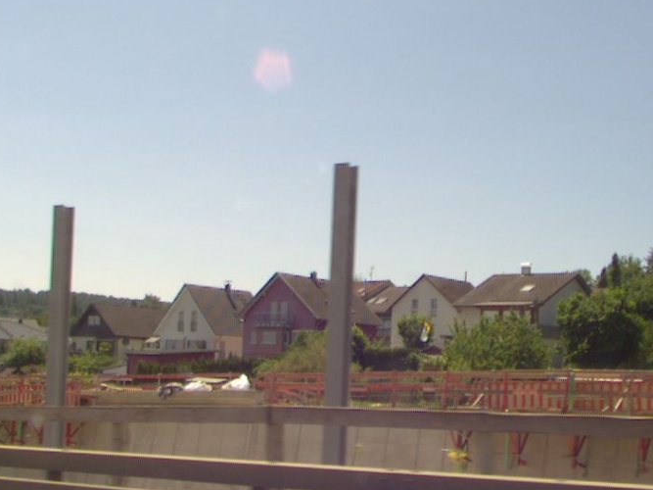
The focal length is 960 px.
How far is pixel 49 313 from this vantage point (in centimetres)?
1433

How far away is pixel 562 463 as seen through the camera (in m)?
30.7

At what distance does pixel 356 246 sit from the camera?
39.1 feet

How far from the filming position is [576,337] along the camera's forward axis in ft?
253

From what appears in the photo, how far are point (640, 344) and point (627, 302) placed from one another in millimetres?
3448

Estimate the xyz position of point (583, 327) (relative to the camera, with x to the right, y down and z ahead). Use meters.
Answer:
(20.67, 6.49, 76.94)

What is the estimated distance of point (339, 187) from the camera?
39.0 feet

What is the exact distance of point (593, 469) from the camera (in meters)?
30.1

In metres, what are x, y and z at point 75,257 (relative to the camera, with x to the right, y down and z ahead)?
(-3.76, 0.19, 14.57)

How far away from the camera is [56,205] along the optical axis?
47.6 feet

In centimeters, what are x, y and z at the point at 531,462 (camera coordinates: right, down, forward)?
(682, 691, 3123)

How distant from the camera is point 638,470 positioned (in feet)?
96.3

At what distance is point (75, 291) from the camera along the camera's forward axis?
1462 centimetres

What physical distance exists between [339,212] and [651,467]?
21147 millimetres
